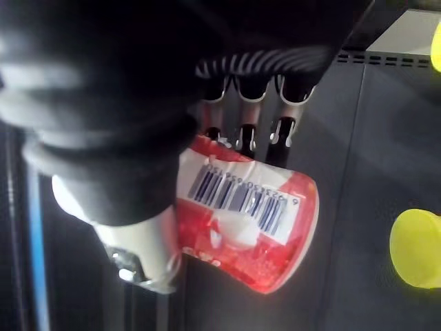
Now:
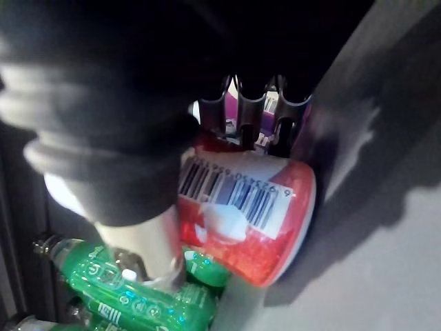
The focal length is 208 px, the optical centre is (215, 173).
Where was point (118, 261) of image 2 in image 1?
on the gripper
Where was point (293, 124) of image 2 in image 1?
on the gripper
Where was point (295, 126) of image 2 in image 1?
on the gripper
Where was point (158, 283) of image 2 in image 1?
on the gripper
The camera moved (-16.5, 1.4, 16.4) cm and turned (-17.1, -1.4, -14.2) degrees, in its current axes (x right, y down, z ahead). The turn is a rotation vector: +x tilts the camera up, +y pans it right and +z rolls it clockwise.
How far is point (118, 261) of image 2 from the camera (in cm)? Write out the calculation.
Match in image 1: it moves with the camera, so can't triangulate
Depth ≈ 8.1 cm
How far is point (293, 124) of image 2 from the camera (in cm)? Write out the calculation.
Match in image 1: it moves with the camera, so can't triangulate
Depth ≈ 11.9 cm
